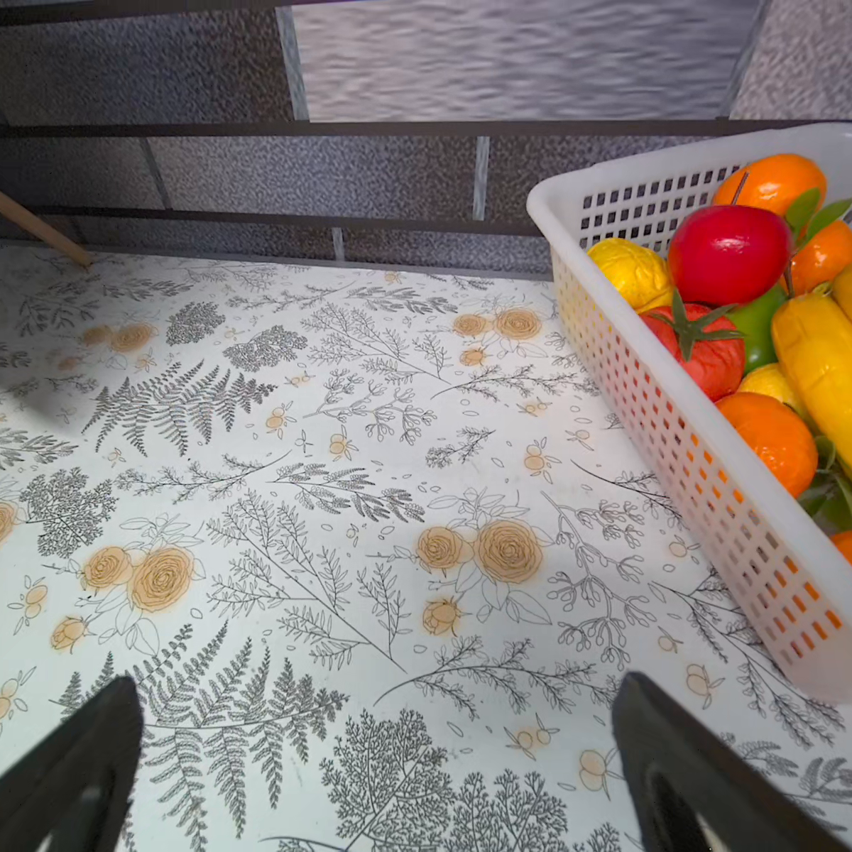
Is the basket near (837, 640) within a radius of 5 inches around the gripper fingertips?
No

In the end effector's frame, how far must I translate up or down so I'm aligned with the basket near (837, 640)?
Down: 2.4 inches

